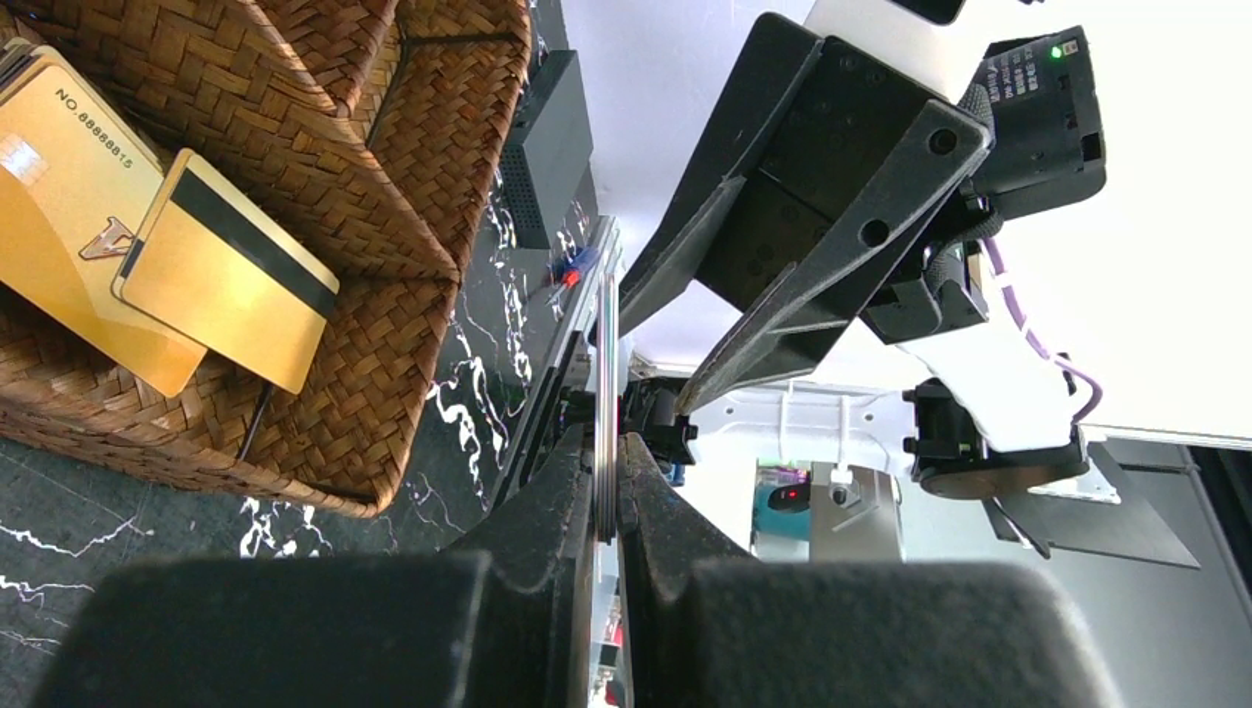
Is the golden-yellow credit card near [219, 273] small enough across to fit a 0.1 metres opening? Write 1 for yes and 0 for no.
1
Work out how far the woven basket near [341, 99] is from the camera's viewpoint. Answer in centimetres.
20.0 centimetres
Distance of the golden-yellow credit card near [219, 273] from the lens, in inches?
8.5 inches
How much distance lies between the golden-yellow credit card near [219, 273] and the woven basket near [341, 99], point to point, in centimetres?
7.4 centimetres
